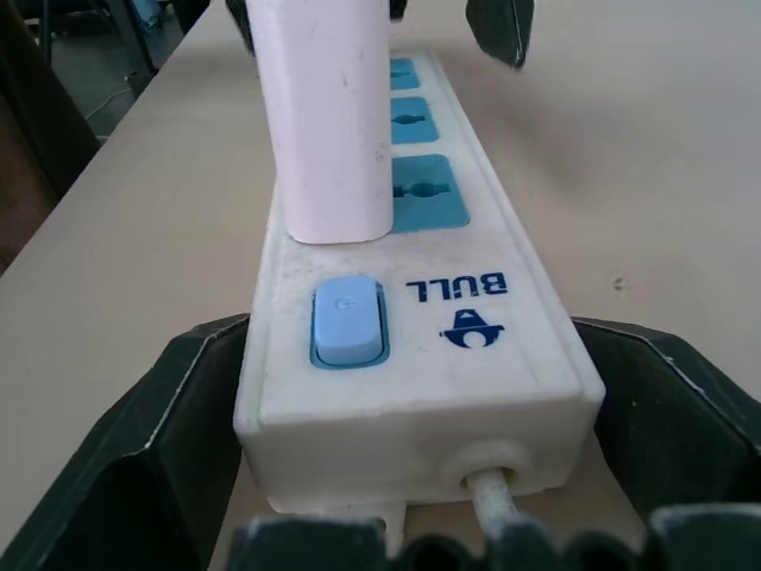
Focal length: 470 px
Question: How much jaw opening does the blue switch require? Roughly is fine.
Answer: It measures about 1 cm.

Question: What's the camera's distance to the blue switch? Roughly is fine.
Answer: Looks like 8 cm.

